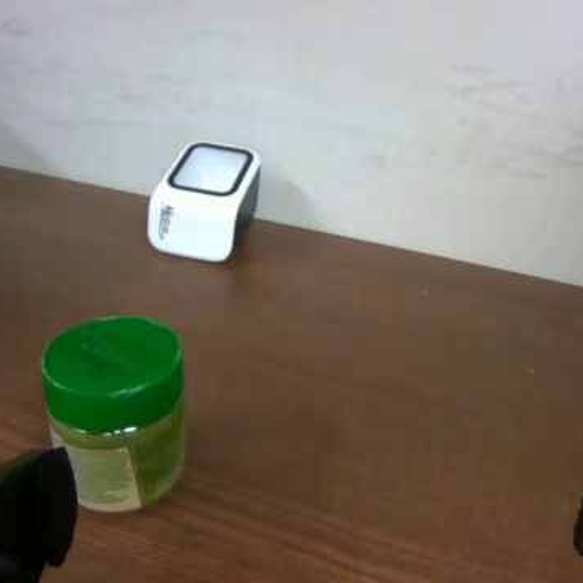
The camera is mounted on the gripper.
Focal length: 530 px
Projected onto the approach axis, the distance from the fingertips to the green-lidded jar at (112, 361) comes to 5.7 inches.
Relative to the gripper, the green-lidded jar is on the left.
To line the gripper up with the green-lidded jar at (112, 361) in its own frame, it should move 4.1 inches left and 2.6 inches down.
